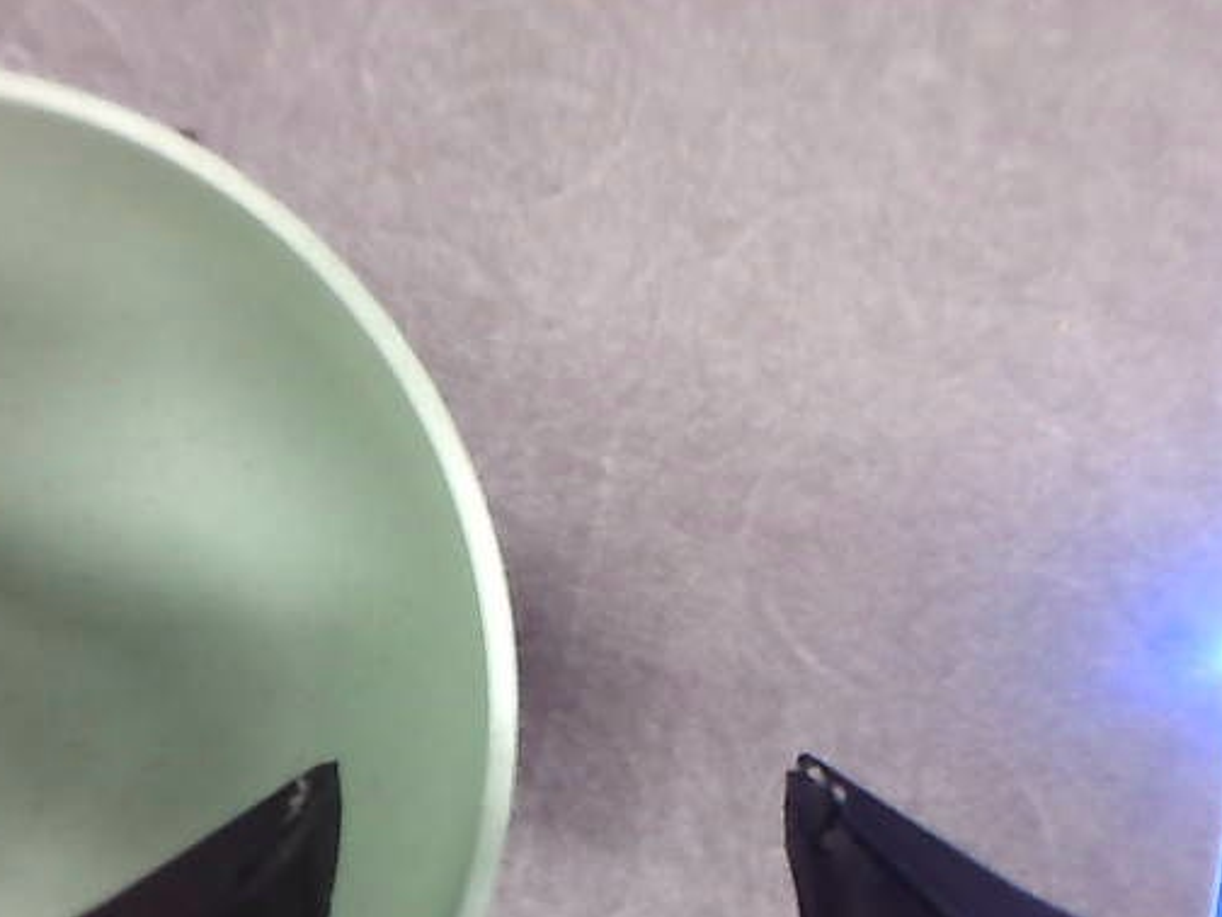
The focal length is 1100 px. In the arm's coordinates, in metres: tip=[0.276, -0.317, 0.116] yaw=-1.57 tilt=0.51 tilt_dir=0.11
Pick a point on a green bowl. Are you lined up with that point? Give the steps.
Green bowl: at (66, 527)
Where the gripper would land: (597, 769)
Gap right in the picture ~ -0.096 m
Gap up in the picture ~ 0.046 m
Picture right, in the arm's axes = (cos(yaw), sin(yaw)) = (cos(-1.57), sin(-1.57)) = (0.001, -1.000)
Picture up, in the arm's axes = (-sin(yaw), cos(yaw)) = (1.000, 0.001)
Move = gap right * picture right + gap up * picture up = -0.096 * (0.001, -1.000) + 0.046 * (1.000, 0.001) = (0.046, 0.096) m
Target = tip + move = (0.276, -0.317) + (0.046, 0.096) = (0.322, -0.221) m
Length of the move = sqrt(0.046**2 + 0.096**2) = 0.106 m
Lined up (within 0.02 m)? 0.106 >= 0.02, so no
